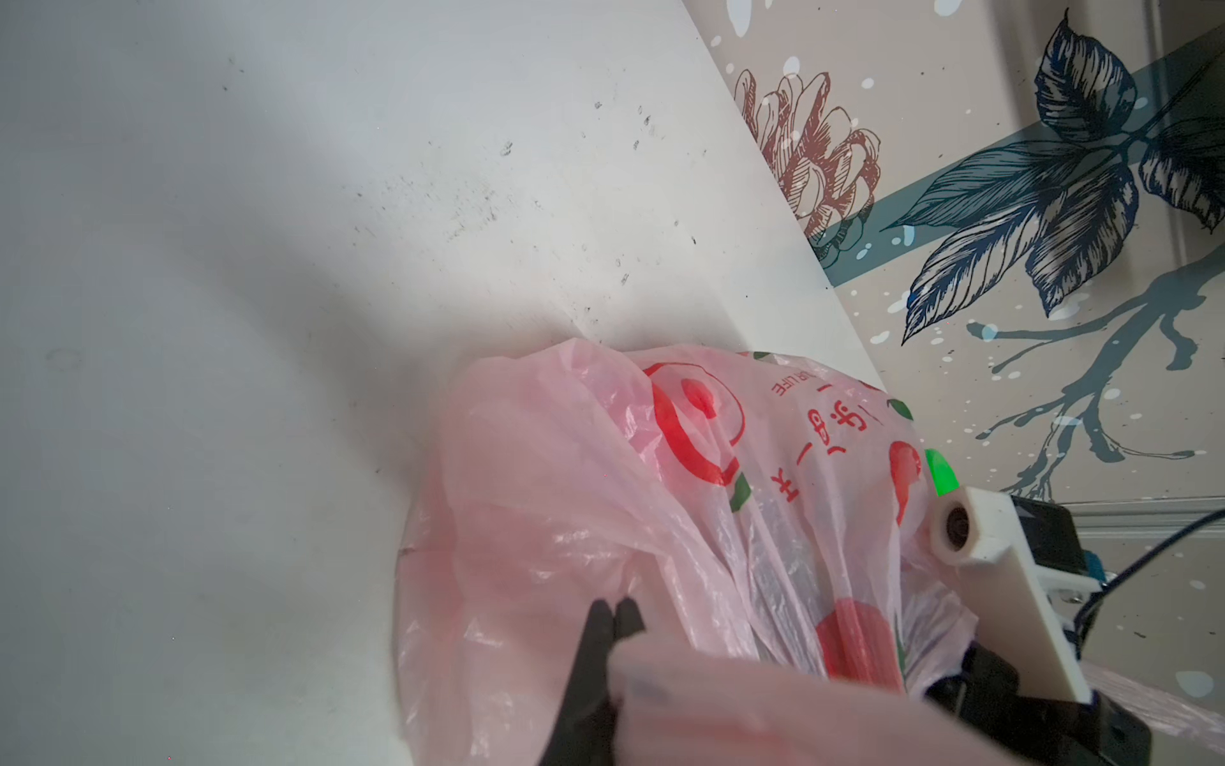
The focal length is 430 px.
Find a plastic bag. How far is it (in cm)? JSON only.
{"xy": [708, 482], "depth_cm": 16.9}
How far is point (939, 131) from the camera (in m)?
0.486
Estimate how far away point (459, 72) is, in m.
0.225
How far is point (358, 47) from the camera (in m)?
0.188
